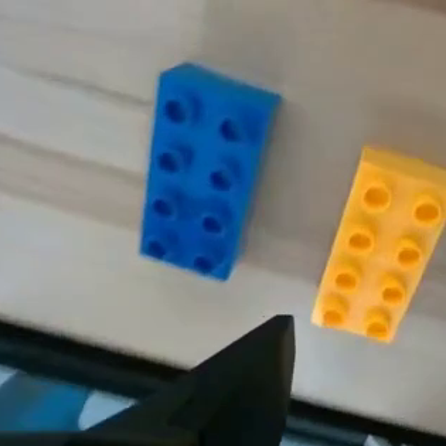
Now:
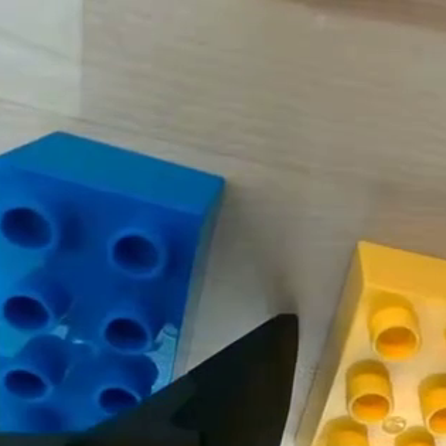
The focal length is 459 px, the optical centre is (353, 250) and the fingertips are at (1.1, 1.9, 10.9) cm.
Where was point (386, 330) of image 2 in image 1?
[368, 190]
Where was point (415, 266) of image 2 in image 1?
[398, 161]
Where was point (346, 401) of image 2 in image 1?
[342, 240]
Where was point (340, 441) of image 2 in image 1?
[341, 265]
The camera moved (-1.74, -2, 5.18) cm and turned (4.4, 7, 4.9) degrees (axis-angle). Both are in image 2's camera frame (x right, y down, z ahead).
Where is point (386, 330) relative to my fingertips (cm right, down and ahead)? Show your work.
Match in image 1: (368, 190)
Lens distortion: small
With the camera's turn undone = (368, 190) rotated by (-4.4, -7, -4.9) degrees = (308, 227)
Parallax in y = 227 − 330 = -103 px
Pixels from centre = 227 − 250 = -23 px
Depth = (focal length × move down − pixels from centre × move ahead) / parallax = (459 × (-2) − (-23) × 5.18) / (-103) = (-918 − (-119.14)) / (-103) = -798.86 / (-103) = 7.8 cm
Right of the camera = (x − centre x) × depth / focal length = (386 − 353) × 7.8 / 459 = 0.6 cm
Down from the camera = (y − centre y) × depth / focal length = (330 − 250) × 7.8 / 459 = 1.4 cm
Offset = (right, down, depth) − fingertips = (0.6, 1.4, 7.8) − (1.1, 1.9, 10.9) = (-0.5, -0.5, -3.1) cm
If I closed now, would that point be between the fingertips? maybe
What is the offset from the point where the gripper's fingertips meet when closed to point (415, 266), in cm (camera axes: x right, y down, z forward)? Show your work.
Match in image 1: (398, 161)
Lens distortion: small
With the camera's turn undone = (398, 161) rotated by (-4.4, -7, -4.9) degrees = (335, 196)
Parallax in x = 335 − 415 = -80 px
Pixels from centre = 335 − 353 = -18 px
Depth = (focal length × move right − pixels from centre × move ahead) / parallax = (459 × (-1.74) − (-18) × 5.18) / (-80) = (-798.66 − (-93.24)) / (-80) = -705.42 / (-80) = 8.8 cm
Right of the camera = (x − centre x) × depth / focal length = (415 − 353) × 8.8 / 459 = 1.2 cm
Down from the camera = (y − centre y) × depth / focal length = (266 − 250) × 8.8 / 459 = 0.3 cm
Offset = (right, down, depth) − fingertips = (1.2, 0.3, 8.8) − (1.1, 1.9, 10.9) = (0.1, -1.6, -2.1) cm
If I closed now, would that point be between the fingertips? no
